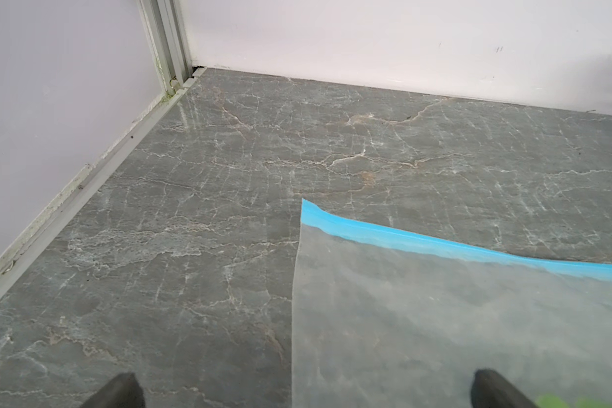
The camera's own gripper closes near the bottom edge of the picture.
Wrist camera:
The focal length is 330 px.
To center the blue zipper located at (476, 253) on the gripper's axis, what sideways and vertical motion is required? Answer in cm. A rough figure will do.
You'd move 13cm to the right and 5cm down.
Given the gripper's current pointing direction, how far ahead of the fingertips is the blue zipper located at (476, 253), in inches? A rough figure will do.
Close to 5in.
